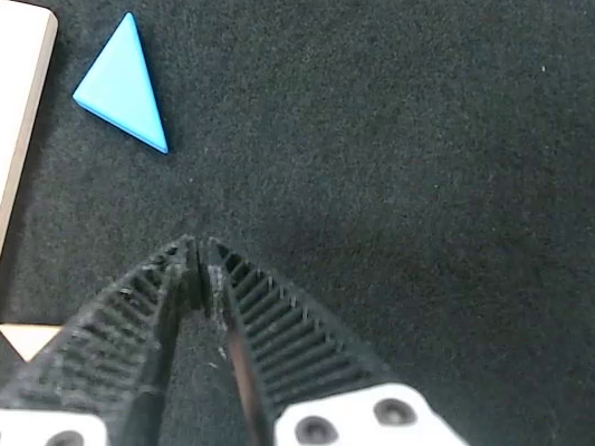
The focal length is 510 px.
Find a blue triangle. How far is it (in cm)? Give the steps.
Location: (124, 87)
Endpoints: (75, 101), (151, 81)
Size in the image = sqrt((151 - 75)**2 + (101 - 81)**2) = 79 px
True size ~ 2.5 cm
Distance from the camera = focal length * true size / size in the image = 510 * 2.5 / 79 = 16.1 cm
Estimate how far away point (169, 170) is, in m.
0.17
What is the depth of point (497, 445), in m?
0.16
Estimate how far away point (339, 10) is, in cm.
17.7
